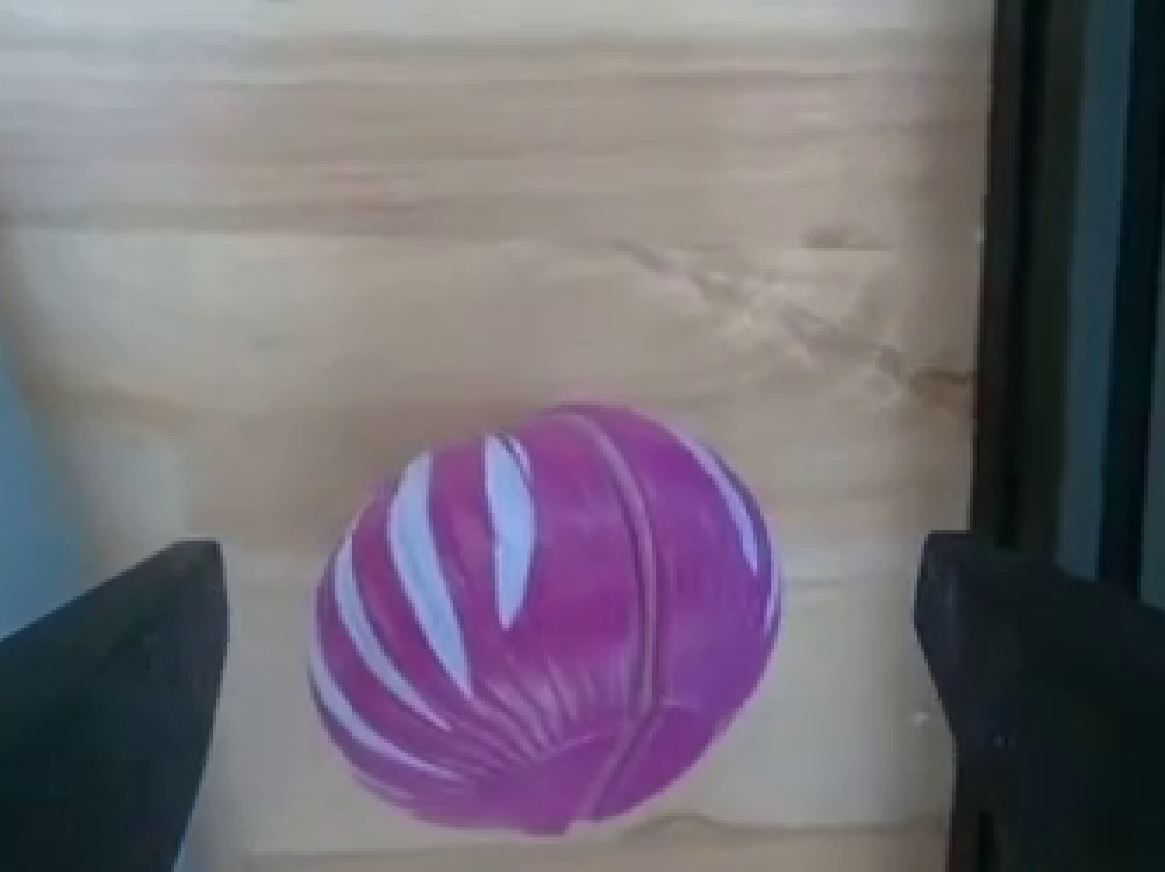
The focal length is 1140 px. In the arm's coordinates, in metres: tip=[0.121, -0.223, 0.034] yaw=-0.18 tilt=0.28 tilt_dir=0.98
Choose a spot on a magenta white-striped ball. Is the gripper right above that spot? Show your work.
Magenta white-striped ball: at (552, 584)
Going straight down, the gripper lands at: (563, 558)
Gap right in the image ≈ -0.001 m
Gap up in the image ≈ -0.002 m
Image right, in the arm's axes = (cos(yaw), sin(yaw)) = (cos(-0.18), sin(-0.18)) = (0.984, -0.179)
Image up, in the arm's axes = (-sin(yaw), cos(yaw)) = (0.179, 0.984)
Move = gap right × image right + gap up × image up = -0.001 × (0.984, -0.179) + (-0.002) × (0.179, 0.984) = (-0.001, -0.002) m
New position = tip + move = (0.121, -0.223) + (-0.001, -0.002) = (0.120, -0.225) m
Distance to move = √((-0.001)² + (-0.002)²) = 0.002 m
Lined up (within 0.02 m)? 0.002 < 0.02, so yes
